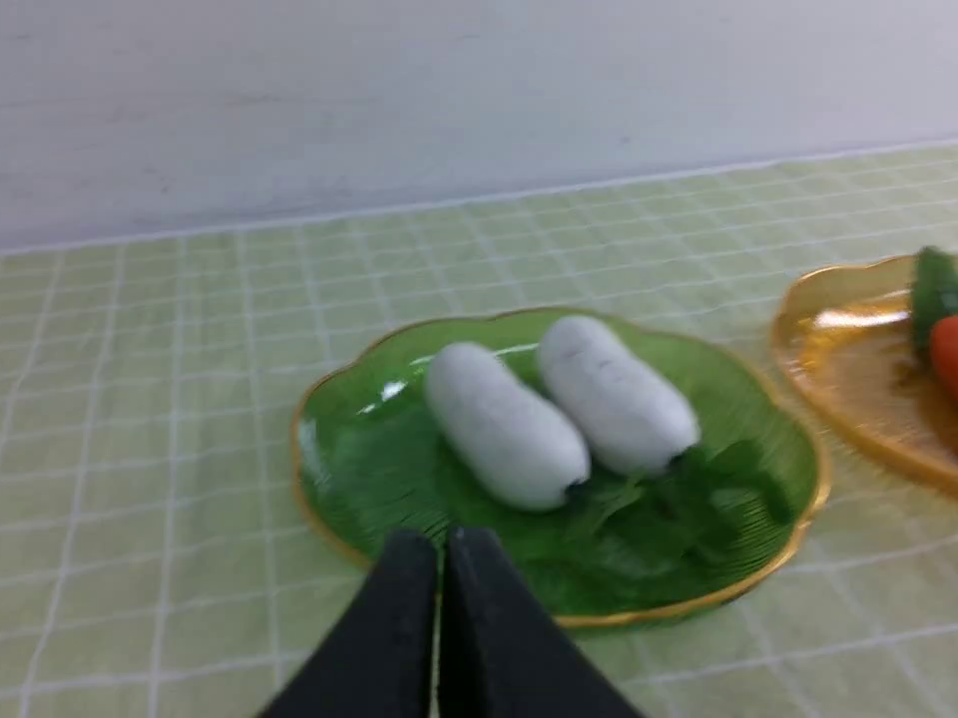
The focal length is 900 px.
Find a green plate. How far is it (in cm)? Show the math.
Pixel: (382, 477)
Edges: (304, 397), (805, 527)
Size in pixels = √((805 - 304)² + (527 - 397)²) = 518 px
True size ≈ 23.9 cm
Depth = focal length × true size / size in pixels = 900 × 23.9 / 518 = 41.5 cm
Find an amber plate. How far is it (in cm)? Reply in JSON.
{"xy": [839, 327], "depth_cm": 54.2}
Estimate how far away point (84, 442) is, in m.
0.501
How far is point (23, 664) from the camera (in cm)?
36.8
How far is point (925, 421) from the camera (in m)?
0.486
